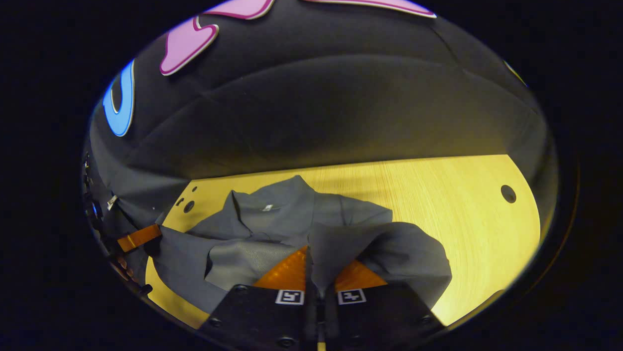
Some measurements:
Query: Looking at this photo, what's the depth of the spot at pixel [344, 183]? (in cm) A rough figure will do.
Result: 30 cm.
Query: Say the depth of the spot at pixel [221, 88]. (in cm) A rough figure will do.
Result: 15 cm.
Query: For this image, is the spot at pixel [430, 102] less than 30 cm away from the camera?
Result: Yes.
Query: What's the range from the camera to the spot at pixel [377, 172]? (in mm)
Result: 297 mm.
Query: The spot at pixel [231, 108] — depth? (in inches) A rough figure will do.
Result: 7 in.
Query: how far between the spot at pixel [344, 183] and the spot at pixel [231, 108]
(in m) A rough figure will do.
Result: 0.24 m.
